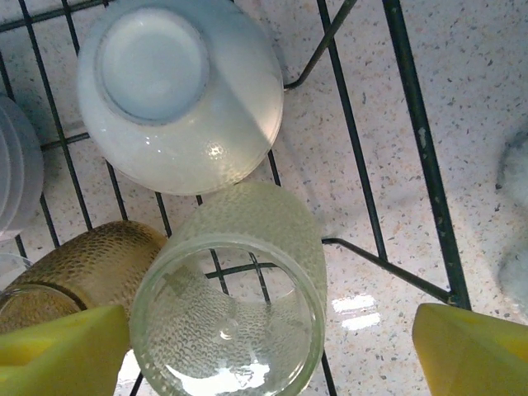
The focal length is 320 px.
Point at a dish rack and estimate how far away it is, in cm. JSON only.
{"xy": [457, 297], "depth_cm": 10.6}
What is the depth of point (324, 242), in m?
0.228
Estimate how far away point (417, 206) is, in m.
0.224
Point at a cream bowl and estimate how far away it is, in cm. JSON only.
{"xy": [180, 92], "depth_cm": 13.6}
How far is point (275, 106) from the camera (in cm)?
17.1
